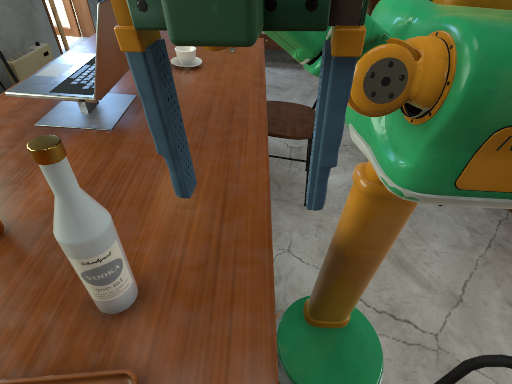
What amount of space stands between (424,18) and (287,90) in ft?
9.11

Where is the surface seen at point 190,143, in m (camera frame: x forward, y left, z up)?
(0.842, 0.188, 0.139)

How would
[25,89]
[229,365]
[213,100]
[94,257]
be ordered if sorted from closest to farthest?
[94,257]
[229,365]
[25,89]
[213,100]

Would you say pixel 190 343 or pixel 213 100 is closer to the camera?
pixel 190 343

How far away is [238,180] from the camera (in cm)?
73.5

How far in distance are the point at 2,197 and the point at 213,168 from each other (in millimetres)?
463

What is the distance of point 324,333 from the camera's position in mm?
994

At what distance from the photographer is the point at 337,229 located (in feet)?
2.44

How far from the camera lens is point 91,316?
1.516 ft

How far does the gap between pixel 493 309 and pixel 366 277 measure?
0.97m

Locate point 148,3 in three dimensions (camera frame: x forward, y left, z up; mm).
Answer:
(117, 43, 75)

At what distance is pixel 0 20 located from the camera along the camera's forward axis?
6.496 feet

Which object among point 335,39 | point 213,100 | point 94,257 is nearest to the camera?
point 335,39

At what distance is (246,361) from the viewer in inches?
16.93

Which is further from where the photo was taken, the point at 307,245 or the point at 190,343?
the point at 307,245

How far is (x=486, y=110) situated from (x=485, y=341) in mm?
1378

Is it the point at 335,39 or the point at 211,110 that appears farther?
the point at 211,110

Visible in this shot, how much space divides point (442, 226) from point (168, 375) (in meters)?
1.76

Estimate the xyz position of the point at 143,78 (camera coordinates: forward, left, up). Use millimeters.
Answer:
(150, 58, 58)

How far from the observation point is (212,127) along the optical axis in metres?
0.92

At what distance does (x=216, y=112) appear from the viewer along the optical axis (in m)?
0.99

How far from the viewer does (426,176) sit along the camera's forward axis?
1.125 ft

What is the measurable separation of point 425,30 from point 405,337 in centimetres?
124.6
